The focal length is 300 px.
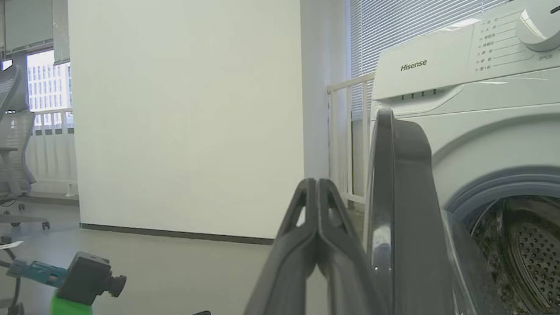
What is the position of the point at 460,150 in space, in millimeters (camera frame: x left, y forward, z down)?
(-248, 385, -8)

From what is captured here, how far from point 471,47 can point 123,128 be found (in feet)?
6.682

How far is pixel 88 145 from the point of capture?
6.770 ft

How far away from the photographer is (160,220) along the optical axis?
1883 millimetres

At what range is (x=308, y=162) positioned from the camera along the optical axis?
1.589m

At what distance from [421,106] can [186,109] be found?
1597 millimetres

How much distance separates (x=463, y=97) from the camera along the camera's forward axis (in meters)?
0.364

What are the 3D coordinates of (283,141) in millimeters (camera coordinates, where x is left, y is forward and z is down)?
(-24, 1638, -91)

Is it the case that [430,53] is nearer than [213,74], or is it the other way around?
[430,53]

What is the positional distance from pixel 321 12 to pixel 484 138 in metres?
1.540

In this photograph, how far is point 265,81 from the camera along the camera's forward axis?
1.622 metres

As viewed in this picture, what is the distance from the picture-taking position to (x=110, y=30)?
6.205 feet

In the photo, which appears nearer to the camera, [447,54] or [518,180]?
[518,180]

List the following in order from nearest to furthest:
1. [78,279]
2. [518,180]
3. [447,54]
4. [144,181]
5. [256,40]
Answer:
[78,279] → [518,180] → [447,54] → [256,40] → [144,181]

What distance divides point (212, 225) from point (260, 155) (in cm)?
48.8

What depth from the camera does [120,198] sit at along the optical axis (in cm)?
202.0

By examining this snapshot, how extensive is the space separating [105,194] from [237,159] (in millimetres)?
988

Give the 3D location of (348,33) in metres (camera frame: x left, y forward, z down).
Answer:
(-0.409, 1.683, -0.738)

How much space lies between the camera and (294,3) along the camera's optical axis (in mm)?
1461

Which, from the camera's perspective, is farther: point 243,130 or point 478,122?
point 243,130

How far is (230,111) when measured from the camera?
170.1cm

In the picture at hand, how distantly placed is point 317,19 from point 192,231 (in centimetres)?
141.9

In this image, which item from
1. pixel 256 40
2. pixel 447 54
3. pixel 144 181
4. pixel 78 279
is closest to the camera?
pixel 78 279
